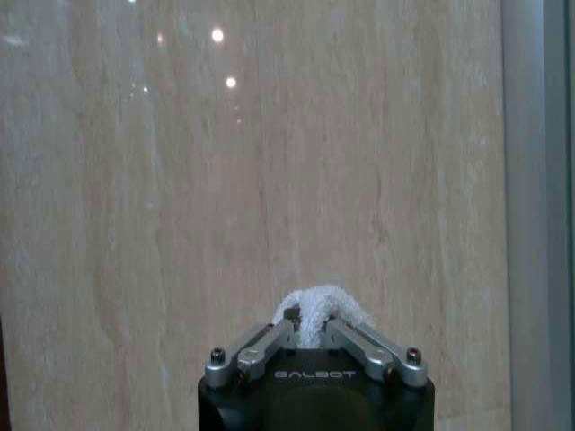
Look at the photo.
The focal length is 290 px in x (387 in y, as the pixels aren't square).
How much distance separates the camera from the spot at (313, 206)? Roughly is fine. About 24 centimetres
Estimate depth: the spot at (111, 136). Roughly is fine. About 23 centimetres
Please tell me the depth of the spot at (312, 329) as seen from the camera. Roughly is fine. About 18 centimetres
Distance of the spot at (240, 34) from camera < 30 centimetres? Yes
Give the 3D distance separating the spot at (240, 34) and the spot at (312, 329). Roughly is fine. About 18 centimetres
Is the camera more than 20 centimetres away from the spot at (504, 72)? Yes
